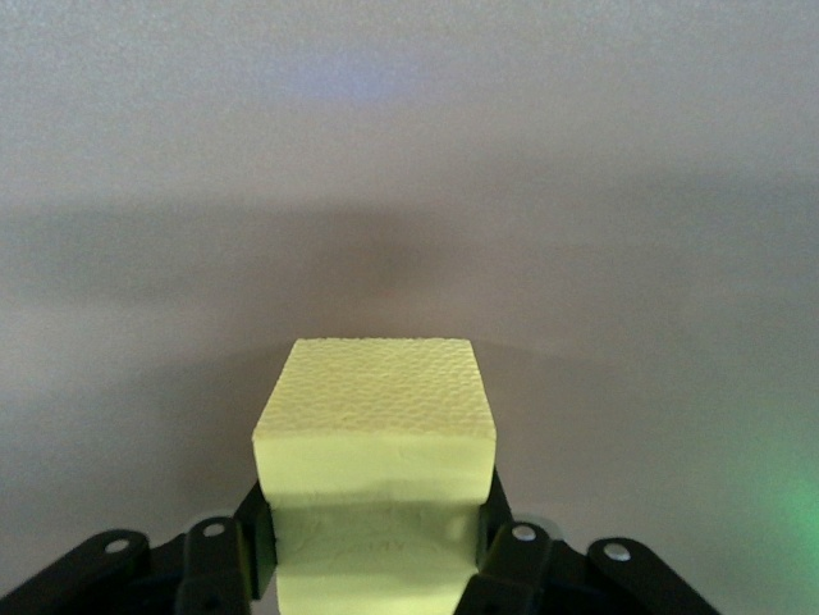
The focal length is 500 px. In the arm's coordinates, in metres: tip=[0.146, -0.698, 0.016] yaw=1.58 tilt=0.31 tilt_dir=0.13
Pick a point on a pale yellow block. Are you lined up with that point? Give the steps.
Pale yellow block: pixel (375, 409)
Spot straight below the gripper: (382, 500)
Offset right in the picture: about 0.001 m
Offset up in the picture: about 0.050 m
Picture right, in the arm's axes = (cos(yaw), sin(yaw)) = (cos(1.58), sin(1.58)) = (-0.009, 1.000)
Picture up, in the arm's axes = (-sin(yaw), cos(yaw)) = (-1.000, -0.009)
Move = offset right * picture right + offset up * picture up = 0.001 * (-0.009, 1.000) + 0.050 * (-1.000, -0.009) = (-0.050, 0.001) m
Goal = tip + move = (0.146, -0.698) + (-0.050, 0.001) = (0.096, -0.697) m
Length of the move = sqrt((-0.050)^2 + 0.001^2) = 0.050 m
Lined up (within 0.02 m)? 0.050 >= 0.02, so no
